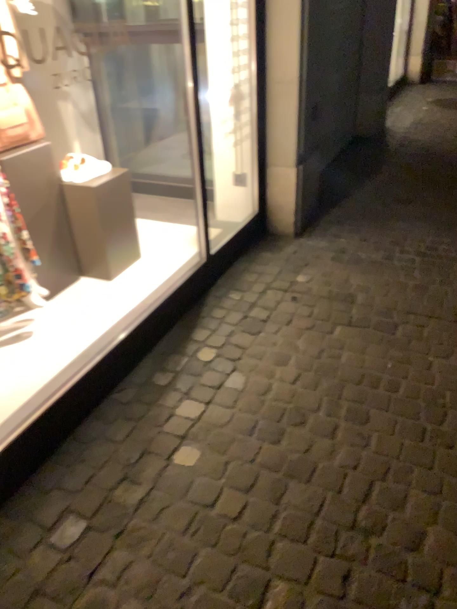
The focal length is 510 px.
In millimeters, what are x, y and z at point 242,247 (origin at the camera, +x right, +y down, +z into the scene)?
(91, -299, 3020)

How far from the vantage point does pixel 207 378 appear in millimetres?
2016

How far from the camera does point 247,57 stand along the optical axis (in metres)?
2.71

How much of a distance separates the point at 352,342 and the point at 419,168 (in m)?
2.57

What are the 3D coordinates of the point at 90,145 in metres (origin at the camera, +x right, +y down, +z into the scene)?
(-0.96, -1.07, 3.58)

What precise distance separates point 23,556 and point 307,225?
97.2 inches

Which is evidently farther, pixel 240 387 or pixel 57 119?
pixel 57 119

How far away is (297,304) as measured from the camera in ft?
8.15

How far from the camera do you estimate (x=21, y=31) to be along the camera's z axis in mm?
3207

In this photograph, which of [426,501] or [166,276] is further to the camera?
[166,276]

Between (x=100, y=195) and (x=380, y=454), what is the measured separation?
5.58 feet

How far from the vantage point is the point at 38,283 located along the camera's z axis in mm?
2400

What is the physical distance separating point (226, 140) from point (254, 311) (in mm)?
1151

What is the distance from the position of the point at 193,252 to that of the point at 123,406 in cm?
94

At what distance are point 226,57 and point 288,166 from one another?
2.23 feet

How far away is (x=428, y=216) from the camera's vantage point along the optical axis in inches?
131

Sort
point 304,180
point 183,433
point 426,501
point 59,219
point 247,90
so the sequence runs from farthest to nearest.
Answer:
point 304,180 → point 247,90 → point 59,219 → point 183,433 → point 426,501

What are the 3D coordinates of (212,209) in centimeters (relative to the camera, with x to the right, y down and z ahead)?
(-9, -50, 285)

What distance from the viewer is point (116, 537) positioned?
1.43 metres

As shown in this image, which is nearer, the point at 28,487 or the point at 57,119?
the point at 28,487

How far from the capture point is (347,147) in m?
4.89

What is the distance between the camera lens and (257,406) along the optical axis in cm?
188

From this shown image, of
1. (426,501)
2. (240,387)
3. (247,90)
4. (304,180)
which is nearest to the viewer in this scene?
(426,501)
